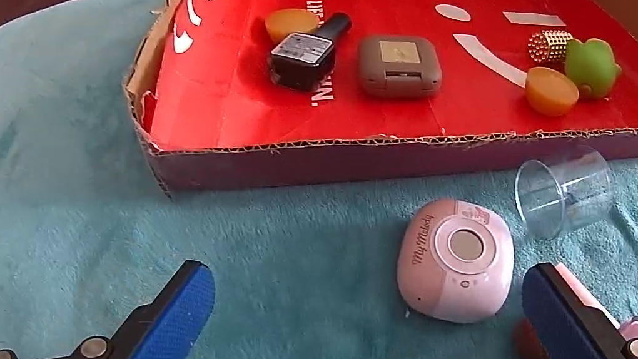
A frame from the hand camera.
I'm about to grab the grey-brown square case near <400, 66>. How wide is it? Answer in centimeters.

approximately 4.8 cm

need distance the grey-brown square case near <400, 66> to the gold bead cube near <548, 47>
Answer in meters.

approximately 0.125 m

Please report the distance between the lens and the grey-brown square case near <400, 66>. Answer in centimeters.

approximately 21.6 cm

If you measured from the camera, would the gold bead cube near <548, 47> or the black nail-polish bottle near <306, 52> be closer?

the black nail-polish bottle

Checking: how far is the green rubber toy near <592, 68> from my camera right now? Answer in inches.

approximately 9.1 in

